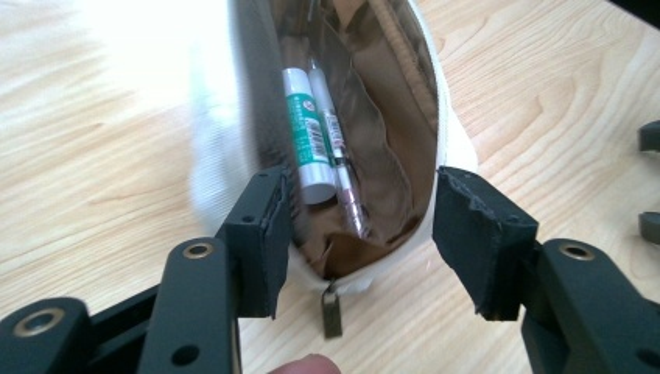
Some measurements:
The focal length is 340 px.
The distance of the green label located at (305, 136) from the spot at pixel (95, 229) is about 0.133 m.
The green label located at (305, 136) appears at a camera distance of 0.209 m.
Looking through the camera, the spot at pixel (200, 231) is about 0.197 m away.
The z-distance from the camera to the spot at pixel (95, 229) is 0.192 m.
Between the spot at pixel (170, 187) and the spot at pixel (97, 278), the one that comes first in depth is the spot at pixel (97, 278).
